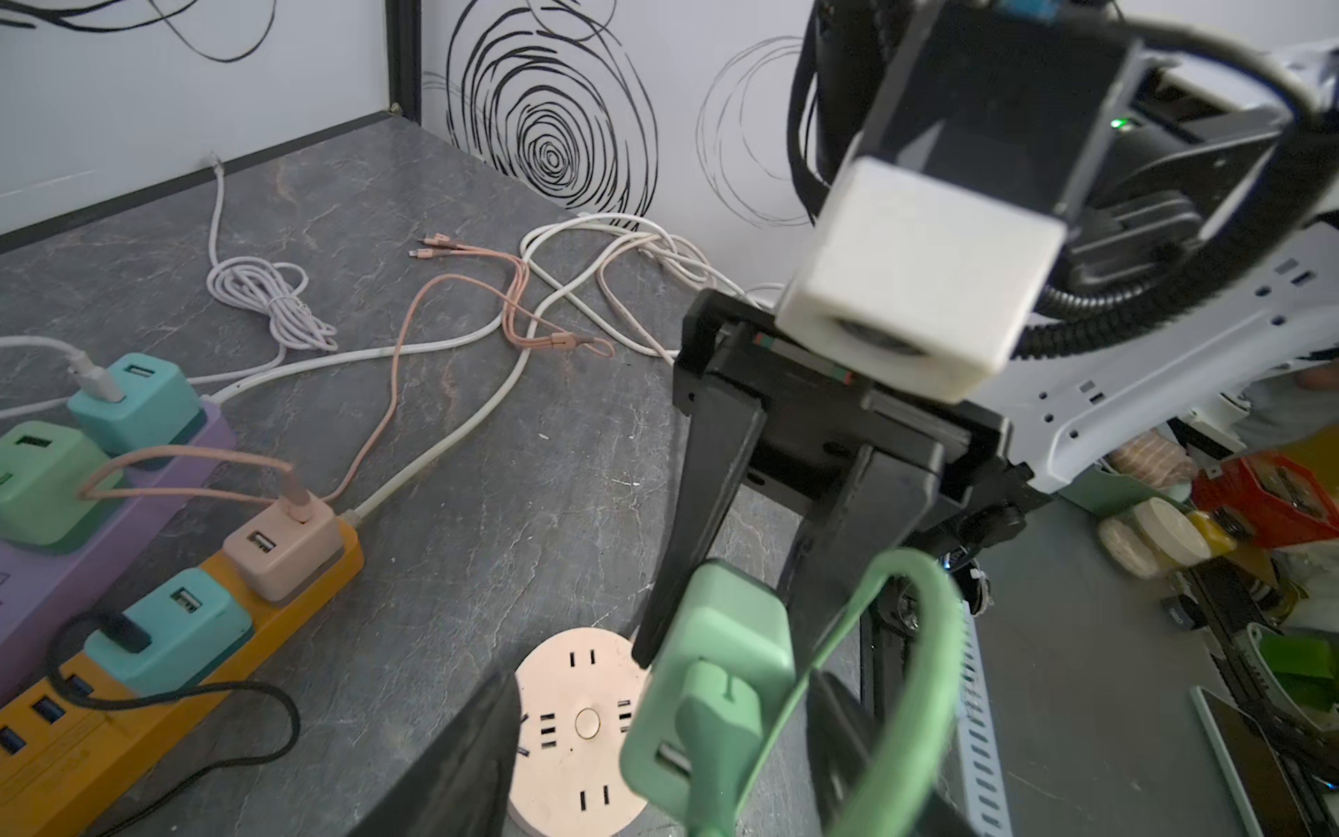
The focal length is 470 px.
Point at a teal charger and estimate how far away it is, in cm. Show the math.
Position in the image: (192, 620)
Edge pixels: (142, 598), (200, 680)
Apparent size = √((200 - 142)² + (680 - 598)²) = 100 px
Physical size ≈ 4.4 cm
Distance from the camera = focal length · physical size / apparent size = 470 · 4.4 / 100 = 20.7 cm
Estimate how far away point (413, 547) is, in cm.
31.6
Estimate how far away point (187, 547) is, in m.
0.271
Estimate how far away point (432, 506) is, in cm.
33.8
